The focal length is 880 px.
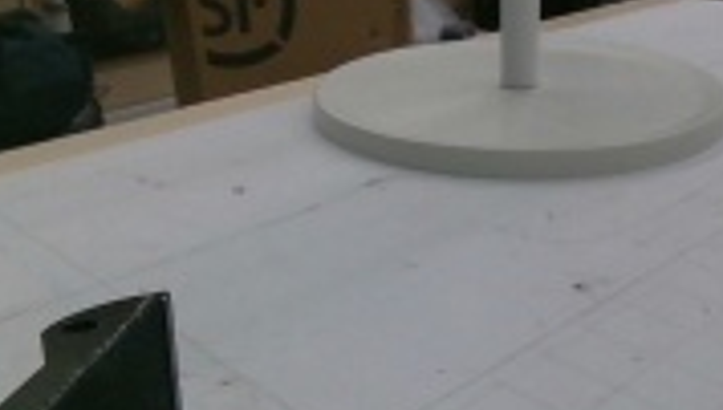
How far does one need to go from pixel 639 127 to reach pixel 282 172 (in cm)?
16.2

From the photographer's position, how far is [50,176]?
406 millimetres

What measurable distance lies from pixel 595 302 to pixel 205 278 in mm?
131

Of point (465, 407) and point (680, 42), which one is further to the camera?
point (680, 42)

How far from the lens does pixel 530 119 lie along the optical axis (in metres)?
0.41

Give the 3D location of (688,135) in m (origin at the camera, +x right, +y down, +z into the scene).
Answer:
(0.146, -0.031, 0.388)

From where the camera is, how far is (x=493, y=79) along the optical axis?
481mm

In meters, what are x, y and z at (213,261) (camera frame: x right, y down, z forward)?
(-0.051, 0.021, 0.316)

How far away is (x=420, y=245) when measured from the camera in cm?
31.9

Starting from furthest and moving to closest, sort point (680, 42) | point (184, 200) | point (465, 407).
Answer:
point (680, 42)
point (184, 200)
point (465, 407)

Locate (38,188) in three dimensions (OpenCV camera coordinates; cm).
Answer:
(-13.7, -0.6, 39.2)

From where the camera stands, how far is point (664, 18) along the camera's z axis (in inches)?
26.84

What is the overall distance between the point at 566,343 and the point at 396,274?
6.9 cm

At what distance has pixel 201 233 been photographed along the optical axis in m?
0.34

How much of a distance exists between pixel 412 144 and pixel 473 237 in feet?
0.26

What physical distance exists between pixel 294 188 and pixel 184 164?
0.06m

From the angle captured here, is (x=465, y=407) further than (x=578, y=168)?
No

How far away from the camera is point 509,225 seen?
1.093ft

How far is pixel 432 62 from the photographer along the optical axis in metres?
0.52

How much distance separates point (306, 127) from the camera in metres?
0.46

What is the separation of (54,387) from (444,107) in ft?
1.20

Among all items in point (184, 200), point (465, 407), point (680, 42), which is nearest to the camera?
point (465, 407)

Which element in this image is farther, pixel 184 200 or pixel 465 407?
pixel 184 200
